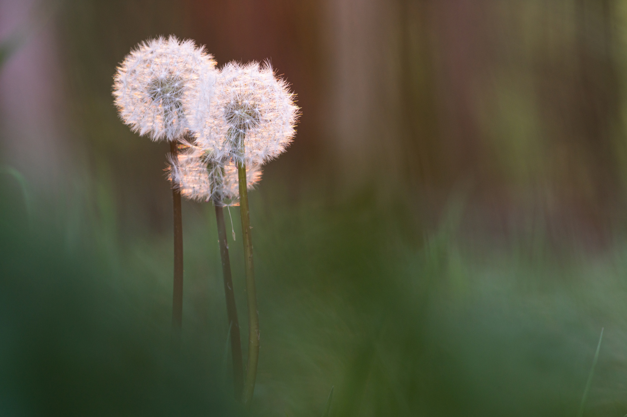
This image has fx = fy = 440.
- distant one of the dandelion stem near (249, 287), the spot at pixel (317, 332): dandelion stem near (249, 287)
- the spot at pixel (351, 314) to the dandelion stem near (249, 287) dist (inches): 2.0
- camera proximity the spot at pixel (48, 344) vs the spot at pixel (225, 82): spot at pixel (48, 344)
- distance between the spot at pixel (48, 344) and the spot at pixel (317, 332) (inches): 3.2
- the spot at pixel (351, 314) depth (inches): 5.3
